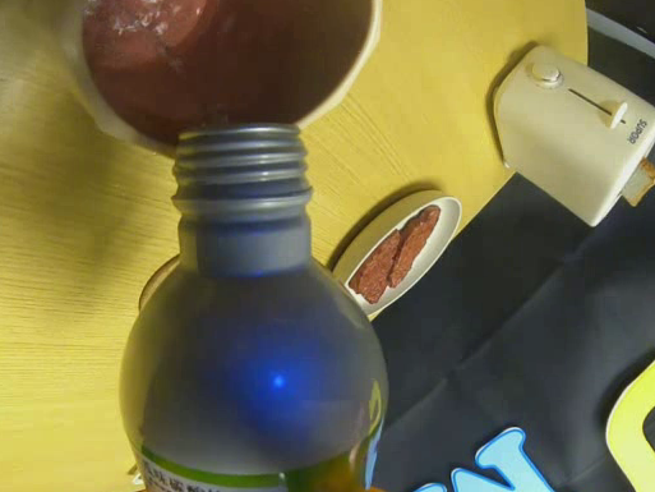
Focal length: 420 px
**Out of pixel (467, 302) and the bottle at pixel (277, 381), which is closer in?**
The bottle at pixel (277, 381).

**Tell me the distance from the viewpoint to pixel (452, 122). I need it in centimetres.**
40.4 cm.

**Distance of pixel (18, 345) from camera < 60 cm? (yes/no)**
Yes.

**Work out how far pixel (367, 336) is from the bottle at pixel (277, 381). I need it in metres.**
0.026 m.

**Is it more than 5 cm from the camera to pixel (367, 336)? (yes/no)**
Yes.

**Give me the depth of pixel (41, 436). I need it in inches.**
11.9 in.

